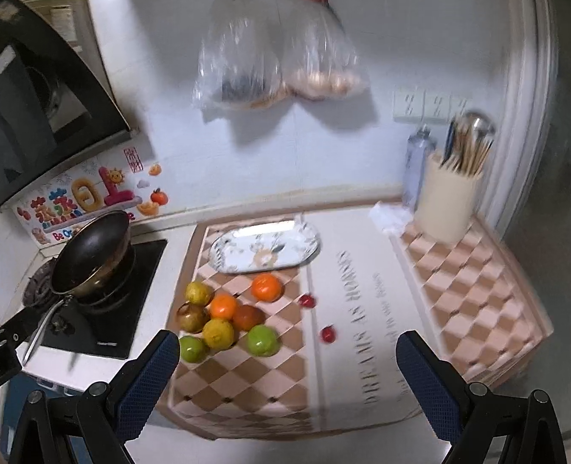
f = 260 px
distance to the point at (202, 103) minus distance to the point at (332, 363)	13cm
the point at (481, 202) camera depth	66cm
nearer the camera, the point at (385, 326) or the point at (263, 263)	the point at (385, 326)
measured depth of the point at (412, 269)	55cm
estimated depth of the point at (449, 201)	53cm
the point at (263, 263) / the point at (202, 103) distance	42cm
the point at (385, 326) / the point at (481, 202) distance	55cm
